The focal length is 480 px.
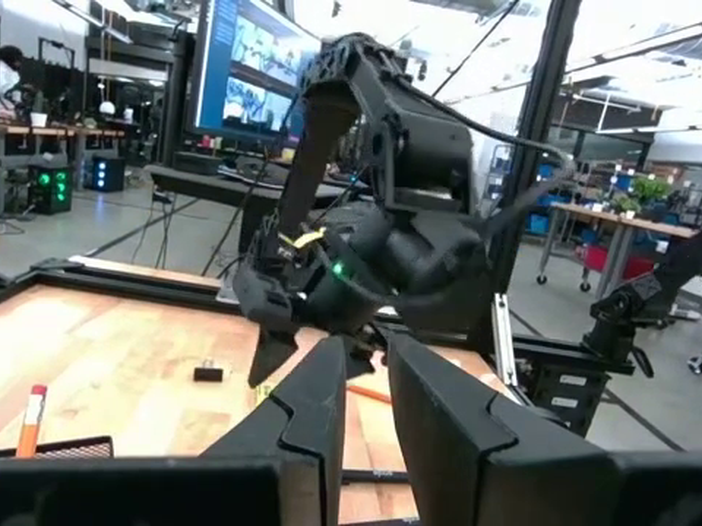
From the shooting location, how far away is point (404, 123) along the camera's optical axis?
354 mm

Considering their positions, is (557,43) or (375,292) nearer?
(375,292)

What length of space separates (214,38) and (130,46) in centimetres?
455.6

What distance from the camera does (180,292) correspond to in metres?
0.757

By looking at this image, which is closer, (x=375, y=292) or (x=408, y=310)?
(x=408, y=310)

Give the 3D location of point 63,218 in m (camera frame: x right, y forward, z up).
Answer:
(-2.684, 4.222, 0.418)

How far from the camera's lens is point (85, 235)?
3778 mm

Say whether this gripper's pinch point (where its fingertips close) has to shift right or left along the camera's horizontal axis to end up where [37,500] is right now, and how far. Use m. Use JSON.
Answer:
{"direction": "left", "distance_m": 0.026}

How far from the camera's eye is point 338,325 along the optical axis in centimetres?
40.1

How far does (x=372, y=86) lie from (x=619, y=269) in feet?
13.441

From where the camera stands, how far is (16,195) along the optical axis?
13.019ft

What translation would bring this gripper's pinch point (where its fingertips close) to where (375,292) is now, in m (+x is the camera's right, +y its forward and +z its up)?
(0.016, 0.266, -0.003)

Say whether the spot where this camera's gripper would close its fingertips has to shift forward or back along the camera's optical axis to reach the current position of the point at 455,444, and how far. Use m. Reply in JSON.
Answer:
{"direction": "back", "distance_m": 0.044}

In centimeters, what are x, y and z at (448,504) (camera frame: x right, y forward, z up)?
(1.4, 7.1, -3.6)

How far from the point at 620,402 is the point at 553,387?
241.6cm

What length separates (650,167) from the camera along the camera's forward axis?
525.8 cm

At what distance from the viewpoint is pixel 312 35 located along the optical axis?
1646 mm

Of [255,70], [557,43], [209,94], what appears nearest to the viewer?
[557,43]

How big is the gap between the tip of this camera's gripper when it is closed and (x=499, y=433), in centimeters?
5.0

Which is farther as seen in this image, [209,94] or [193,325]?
[209,94]

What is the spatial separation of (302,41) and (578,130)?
180.07 inches

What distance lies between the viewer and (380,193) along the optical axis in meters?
0.357

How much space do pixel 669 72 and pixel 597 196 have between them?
1.423 m

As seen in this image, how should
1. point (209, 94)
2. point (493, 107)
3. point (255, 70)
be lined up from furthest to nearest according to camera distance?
point (493, 107), point (255, 70), point (209, 94)

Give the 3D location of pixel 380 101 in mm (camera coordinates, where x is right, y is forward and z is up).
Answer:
(24, 397, 134)

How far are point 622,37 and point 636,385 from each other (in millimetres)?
2672

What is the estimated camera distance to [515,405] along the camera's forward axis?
71mm
